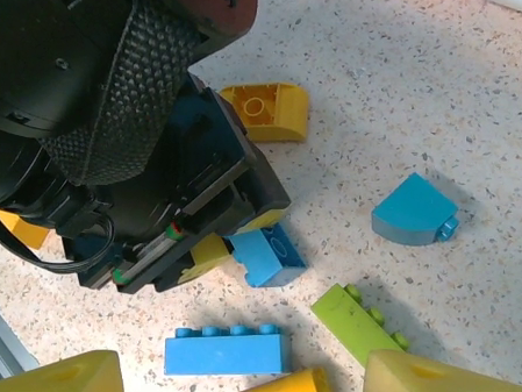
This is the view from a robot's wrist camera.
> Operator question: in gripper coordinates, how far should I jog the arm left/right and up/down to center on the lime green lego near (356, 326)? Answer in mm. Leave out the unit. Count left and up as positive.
-57, -78
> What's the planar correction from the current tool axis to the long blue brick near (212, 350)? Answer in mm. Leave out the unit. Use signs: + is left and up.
14, -101
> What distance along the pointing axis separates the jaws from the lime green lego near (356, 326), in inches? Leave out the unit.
4.0
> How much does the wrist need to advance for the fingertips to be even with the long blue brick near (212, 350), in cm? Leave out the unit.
11.0
